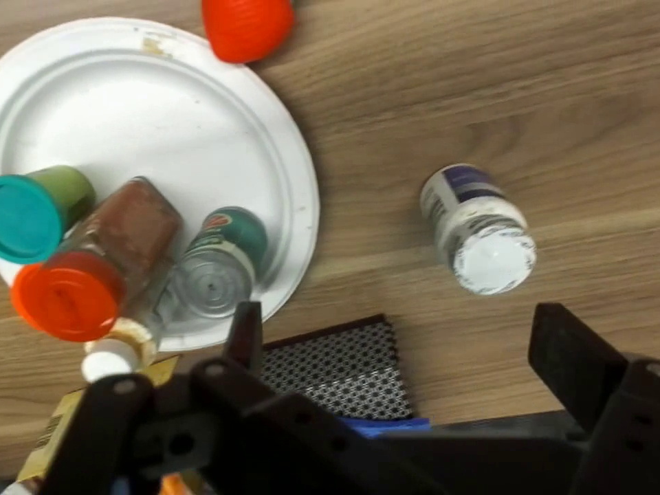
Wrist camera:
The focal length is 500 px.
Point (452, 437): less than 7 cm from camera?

nope

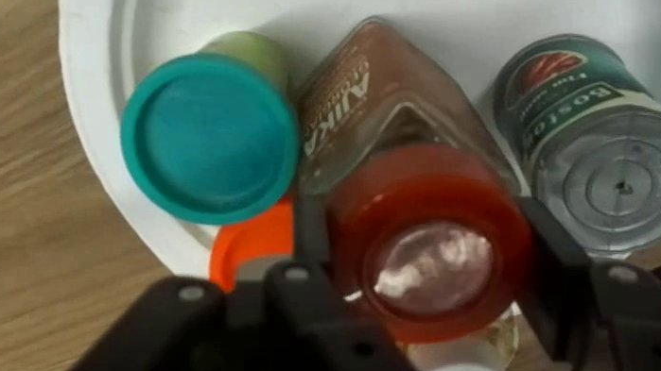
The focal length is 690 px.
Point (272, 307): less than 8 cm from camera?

nope

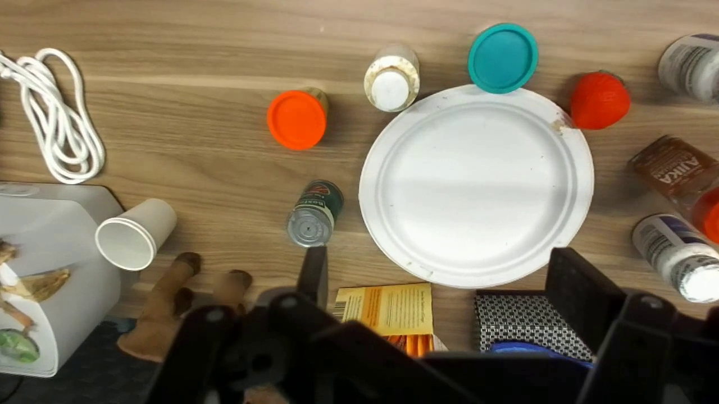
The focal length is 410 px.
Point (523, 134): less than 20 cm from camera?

nope

